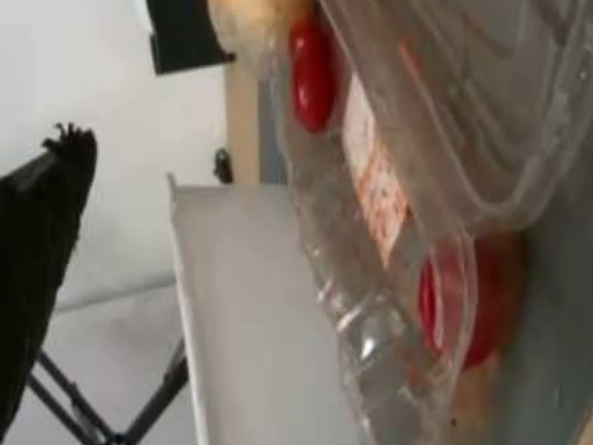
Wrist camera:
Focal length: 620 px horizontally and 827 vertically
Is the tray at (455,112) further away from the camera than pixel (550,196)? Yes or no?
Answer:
yes
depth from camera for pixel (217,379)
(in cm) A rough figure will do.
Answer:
About 33 cm from the camera.
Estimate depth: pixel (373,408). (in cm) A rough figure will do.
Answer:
About 23 cm.
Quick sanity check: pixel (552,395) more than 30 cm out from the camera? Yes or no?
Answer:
no
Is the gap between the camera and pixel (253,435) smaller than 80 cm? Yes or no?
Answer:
yes
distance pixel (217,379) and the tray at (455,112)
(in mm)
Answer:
The distance is about 192 mm.
